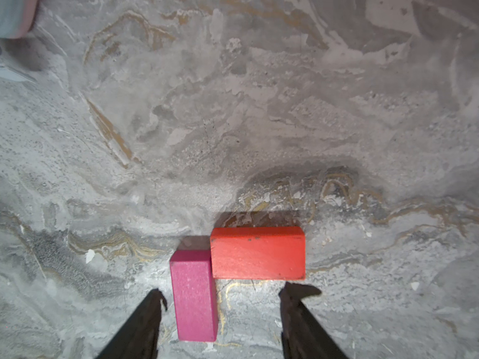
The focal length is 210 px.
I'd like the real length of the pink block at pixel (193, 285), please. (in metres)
It's about 0.062 m long.
